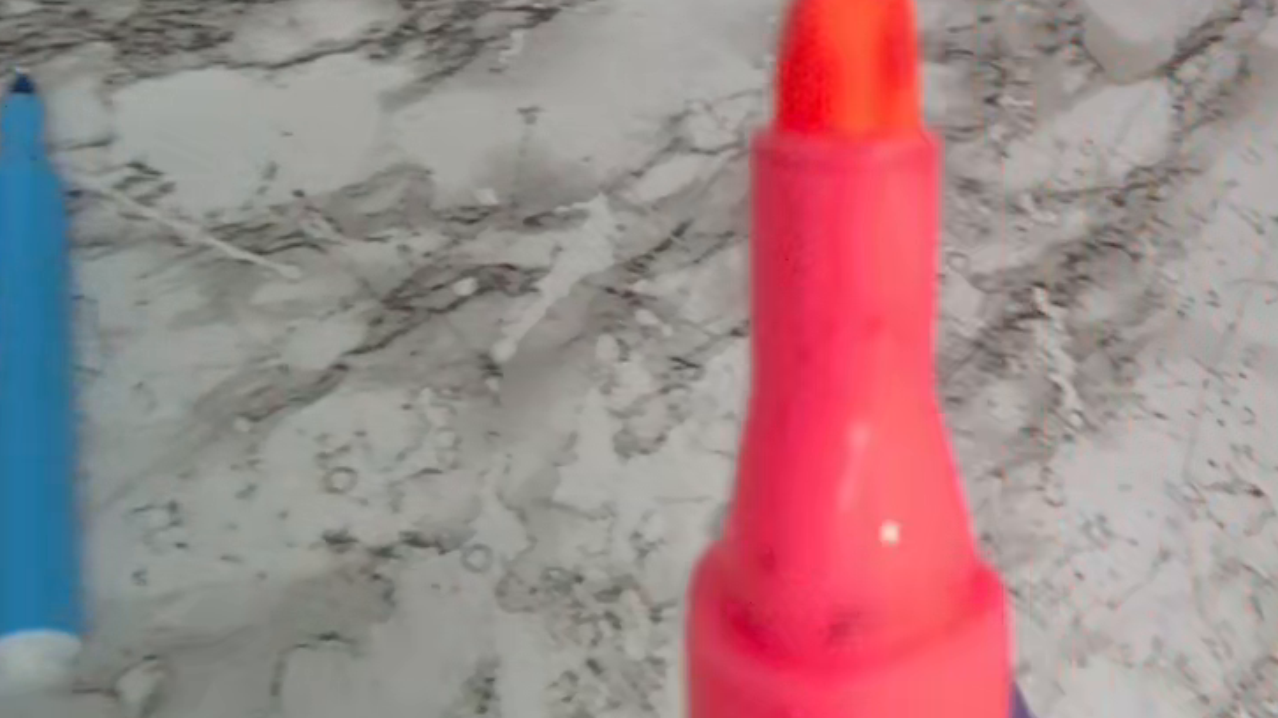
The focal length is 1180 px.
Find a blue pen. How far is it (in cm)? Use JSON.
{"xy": [30, 512], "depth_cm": 20.3}
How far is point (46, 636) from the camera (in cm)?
19.4
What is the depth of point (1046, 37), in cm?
35.0
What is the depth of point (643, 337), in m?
0.265
